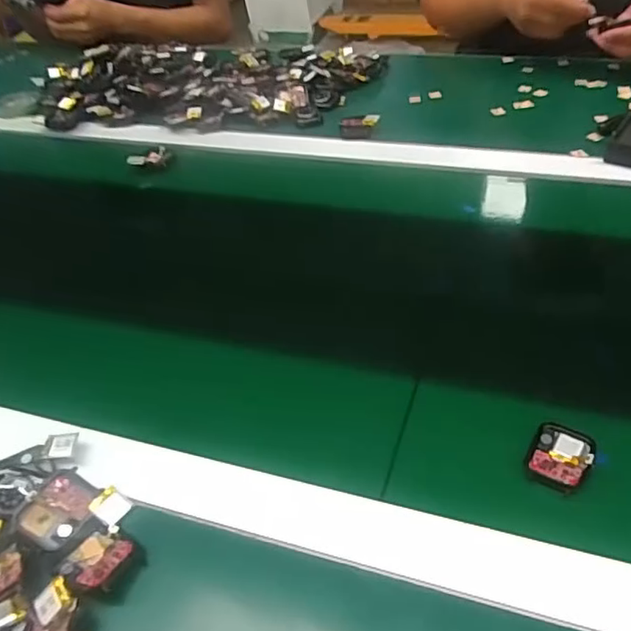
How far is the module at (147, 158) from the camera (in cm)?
69.4
